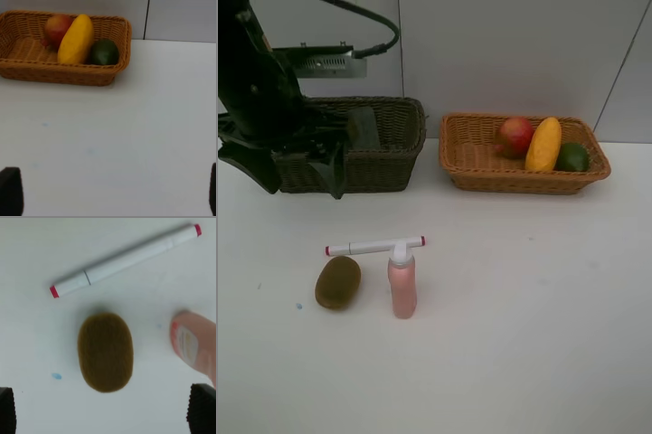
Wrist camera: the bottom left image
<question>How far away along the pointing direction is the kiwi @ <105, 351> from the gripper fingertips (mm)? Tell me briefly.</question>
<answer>Measured along the approach axis, the fingertips are short of the kiwi @ <105, 351> by 117 millimeters.</answer>
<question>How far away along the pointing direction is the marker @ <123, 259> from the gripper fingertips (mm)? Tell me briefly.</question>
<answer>Measured along the approach axis, the fingertips are short of the marker @ <123, 259> by 158 millimeters.</answer>
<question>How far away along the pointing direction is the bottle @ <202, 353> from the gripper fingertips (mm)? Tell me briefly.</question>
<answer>Measured along the approach axis, the fingertips are short of the bottle @ <202, 353> by 101 millimeters.</answer>
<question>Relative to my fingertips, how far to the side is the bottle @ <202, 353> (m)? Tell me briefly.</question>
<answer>The side-to-side move that centers the gripper on the bottle @ <202, 353> is 0.088 meters right.</answer>
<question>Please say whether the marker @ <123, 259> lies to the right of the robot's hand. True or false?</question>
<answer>True.</answer>
